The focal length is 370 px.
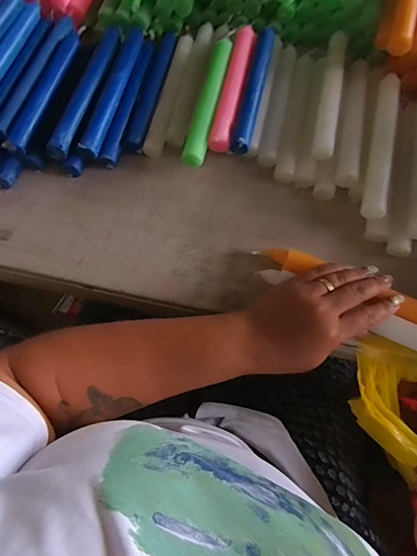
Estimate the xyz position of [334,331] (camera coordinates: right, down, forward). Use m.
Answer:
(0.103, 0.044, 0.306)

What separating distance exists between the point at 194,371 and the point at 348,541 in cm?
15.4

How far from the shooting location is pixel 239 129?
40.8 cm

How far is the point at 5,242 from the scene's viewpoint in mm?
406

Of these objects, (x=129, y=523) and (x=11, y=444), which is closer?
(x=129, y=523)

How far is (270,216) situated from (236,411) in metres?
0.213

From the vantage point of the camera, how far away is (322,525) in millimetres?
228

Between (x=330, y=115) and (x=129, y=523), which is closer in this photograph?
(x=129, y=523)

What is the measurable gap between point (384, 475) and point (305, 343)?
0.233 m

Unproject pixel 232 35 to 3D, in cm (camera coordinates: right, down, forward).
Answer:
(3.1, -30.9, 47.9)

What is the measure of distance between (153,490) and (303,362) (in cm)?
16.9

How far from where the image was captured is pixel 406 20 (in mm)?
406

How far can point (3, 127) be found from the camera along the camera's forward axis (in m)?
0.411

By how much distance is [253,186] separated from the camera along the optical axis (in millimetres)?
414

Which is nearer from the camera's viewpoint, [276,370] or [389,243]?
[276,370]

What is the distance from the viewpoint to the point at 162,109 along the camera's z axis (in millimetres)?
447

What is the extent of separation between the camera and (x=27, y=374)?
289 mm

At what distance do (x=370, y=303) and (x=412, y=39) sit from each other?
295 millimetres

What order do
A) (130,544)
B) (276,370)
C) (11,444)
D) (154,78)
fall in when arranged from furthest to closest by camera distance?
(154,78)
(276,370)
(11,444)
(130,544)

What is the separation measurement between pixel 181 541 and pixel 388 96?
46.8 cm

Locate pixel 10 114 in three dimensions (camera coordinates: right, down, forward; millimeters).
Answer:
(-222, -183, 419)

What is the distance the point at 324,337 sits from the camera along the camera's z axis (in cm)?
30.6

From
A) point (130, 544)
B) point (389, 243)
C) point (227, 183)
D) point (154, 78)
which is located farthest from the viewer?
point (154, 78)
